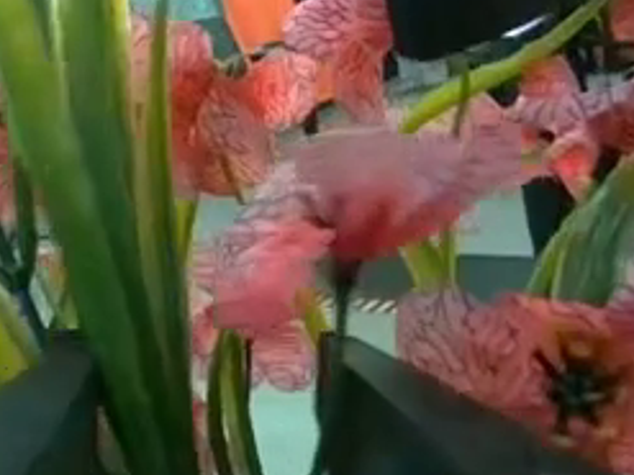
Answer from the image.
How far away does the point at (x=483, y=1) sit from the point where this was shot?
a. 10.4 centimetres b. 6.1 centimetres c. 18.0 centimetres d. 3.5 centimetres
a. 10.4 centimetres
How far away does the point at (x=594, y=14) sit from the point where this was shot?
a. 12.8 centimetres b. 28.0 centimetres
a. 12.8 centimetres
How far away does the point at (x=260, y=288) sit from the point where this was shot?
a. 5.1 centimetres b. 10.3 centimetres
b. 10.3 centimetres
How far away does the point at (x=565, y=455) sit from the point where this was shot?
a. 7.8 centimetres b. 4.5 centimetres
a. 7.8 centimetres
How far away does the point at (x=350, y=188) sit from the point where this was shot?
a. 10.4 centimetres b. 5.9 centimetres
a. 10.4 centimetres
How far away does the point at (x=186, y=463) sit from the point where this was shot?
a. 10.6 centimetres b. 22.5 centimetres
a. 10.6 centimetres
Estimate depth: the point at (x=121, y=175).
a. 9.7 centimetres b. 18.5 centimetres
a. 9.7 centimetres
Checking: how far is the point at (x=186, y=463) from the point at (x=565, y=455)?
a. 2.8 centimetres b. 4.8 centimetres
b. 4.8 centimetres
